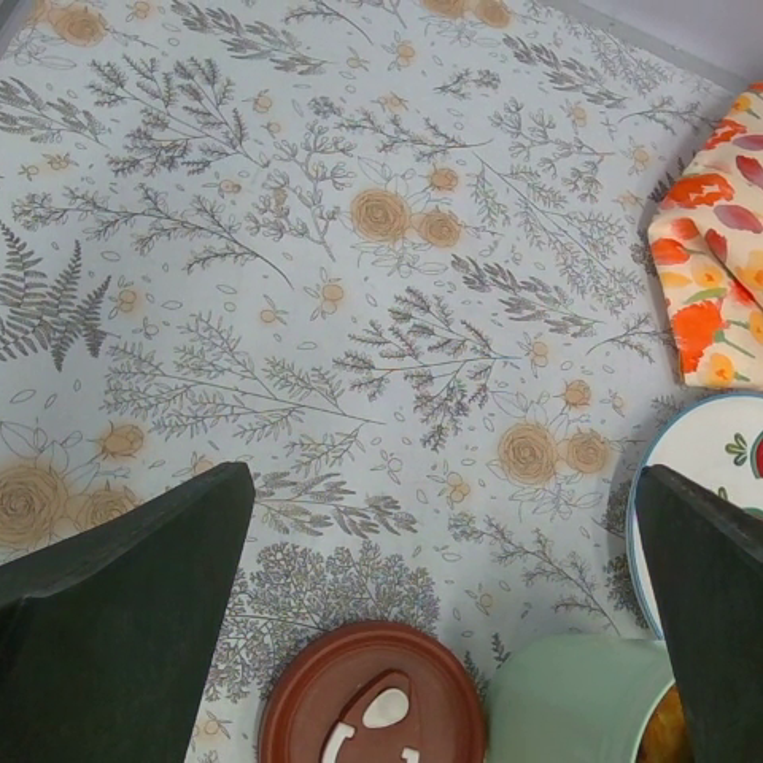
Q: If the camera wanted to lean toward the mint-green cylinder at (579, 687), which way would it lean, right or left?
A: Right
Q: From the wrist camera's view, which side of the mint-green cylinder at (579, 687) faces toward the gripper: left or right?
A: Left
